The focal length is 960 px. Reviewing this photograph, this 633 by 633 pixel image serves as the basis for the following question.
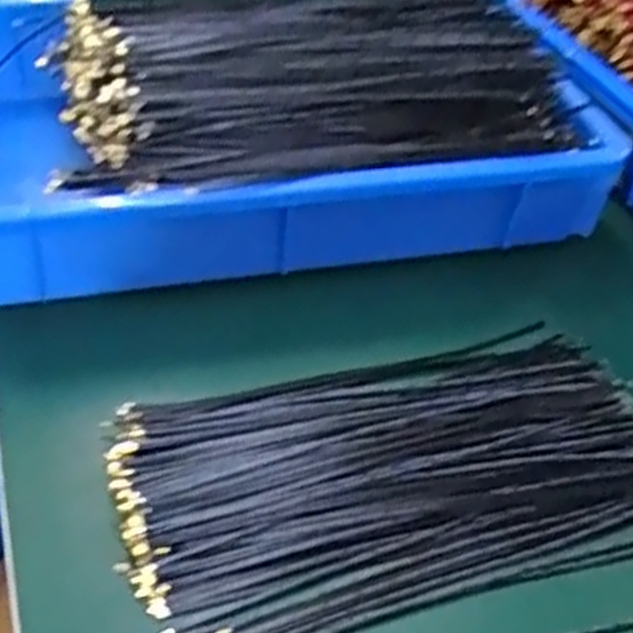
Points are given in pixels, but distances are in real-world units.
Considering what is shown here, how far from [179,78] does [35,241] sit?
14.1cm

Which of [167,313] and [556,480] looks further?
[167,313]

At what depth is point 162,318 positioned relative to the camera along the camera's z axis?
59.4 centimetres

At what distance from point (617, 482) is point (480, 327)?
0.454 ft

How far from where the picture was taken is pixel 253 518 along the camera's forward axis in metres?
0.457

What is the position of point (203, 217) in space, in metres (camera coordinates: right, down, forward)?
(-0.065, -0.057, 0.553)

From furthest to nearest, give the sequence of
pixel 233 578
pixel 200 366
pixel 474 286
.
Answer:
pixel 474 286 → pixel 200 366 → pixel 233 578

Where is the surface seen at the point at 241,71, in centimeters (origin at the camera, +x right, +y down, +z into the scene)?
(-4.8, -15.4, 61.2)

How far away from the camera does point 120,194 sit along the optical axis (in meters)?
0.553

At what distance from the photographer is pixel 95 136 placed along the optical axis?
59.6 centimetres

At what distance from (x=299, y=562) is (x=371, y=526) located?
0.134ft

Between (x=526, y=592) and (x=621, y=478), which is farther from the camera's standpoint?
(x=621, y=478)

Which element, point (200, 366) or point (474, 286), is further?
point (474, 286)

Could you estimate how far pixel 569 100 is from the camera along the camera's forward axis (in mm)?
640

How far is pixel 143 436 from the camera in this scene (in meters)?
0.494

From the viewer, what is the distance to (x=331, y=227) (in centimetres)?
59.6

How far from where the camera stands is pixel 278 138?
59.6 centimetres

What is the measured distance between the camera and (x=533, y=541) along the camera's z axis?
0.473m

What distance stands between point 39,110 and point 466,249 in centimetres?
35.3

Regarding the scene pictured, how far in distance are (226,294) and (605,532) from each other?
0.269 meters

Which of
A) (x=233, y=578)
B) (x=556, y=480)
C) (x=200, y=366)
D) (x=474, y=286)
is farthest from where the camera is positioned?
(x=474, y=286)

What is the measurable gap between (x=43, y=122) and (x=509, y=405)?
442 mm

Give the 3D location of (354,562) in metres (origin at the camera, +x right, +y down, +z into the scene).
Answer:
(0.018, 0.116, 0.451)
